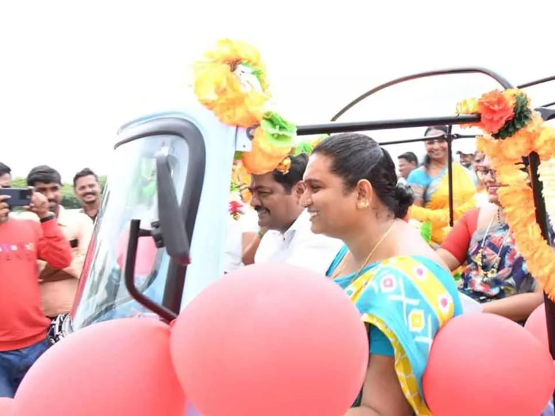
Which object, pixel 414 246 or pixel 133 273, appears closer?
pixel 133 273

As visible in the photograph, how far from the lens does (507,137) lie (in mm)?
1442

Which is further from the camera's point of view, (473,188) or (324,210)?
(473,188)

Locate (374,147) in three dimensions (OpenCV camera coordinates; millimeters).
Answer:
(332, -206, 1887)

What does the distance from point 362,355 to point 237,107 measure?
725 mm

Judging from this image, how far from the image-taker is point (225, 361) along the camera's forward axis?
95cm

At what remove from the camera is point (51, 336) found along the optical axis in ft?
11.8

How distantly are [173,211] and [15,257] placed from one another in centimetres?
268

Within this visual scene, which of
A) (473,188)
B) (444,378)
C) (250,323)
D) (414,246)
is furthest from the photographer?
(473,188)

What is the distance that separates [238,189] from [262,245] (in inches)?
14.2

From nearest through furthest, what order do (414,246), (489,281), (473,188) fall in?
(414,246)
(489,281)
(473,188)

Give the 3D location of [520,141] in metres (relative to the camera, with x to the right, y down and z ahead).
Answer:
(0.63, -0.17, 1.43)

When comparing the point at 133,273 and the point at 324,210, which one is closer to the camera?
the point at 133,273

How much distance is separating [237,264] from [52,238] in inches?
45.2

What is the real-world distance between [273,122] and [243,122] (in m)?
0.08

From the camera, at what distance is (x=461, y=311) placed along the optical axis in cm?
159

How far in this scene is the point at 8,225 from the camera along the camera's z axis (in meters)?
3.39

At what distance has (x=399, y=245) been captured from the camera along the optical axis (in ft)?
5.67

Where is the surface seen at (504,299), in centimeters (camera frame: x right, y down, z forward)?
(103, 41, 248)

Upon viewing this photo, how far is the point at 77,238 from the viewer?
3927 mm

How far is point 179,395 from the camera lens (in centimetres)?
108

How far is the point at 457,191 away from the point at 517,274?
1856 millimetres

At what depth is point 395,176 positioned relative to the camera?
1.92 meters
